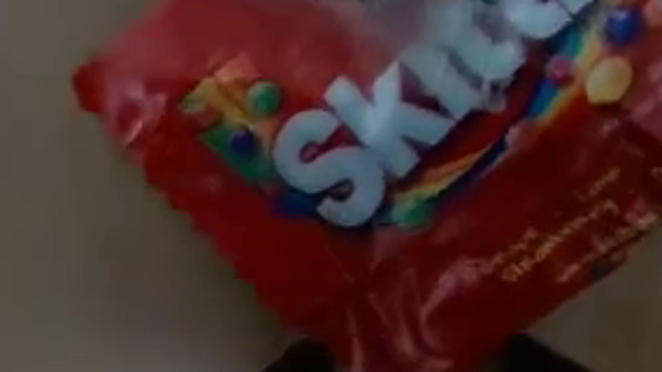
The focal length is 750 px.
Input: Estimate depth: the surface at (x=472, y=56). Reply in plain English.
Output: Relative to the camera, the surface at (x=472, y=56) sits at a depth of 0.082 m.
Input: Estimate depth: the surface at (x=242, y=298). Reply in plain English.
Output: Relative to the camera, the surface at (x=242, y=298) sits at a depth of 0.100 m.
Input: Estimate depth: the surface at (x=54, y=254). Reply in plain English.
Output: Relative to the camera, the surface at (x=54, y=254) sits at a depth of 0.095 m.
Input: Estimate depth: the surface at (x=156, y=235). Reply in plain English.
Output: Relative to the camera, the surface at (x=156, y=235) sits at a depth of 0.096 m.
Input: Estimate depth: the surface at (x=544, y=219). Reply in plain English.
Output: Relative to the camera, the surface at (x=544, y=219) sits at a depth of 0.088 m.
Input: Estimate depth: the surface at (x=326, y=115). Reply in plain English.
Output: Relative to the camera, the surface at (x=326, y=115) sits at a depth of 0.082 m.
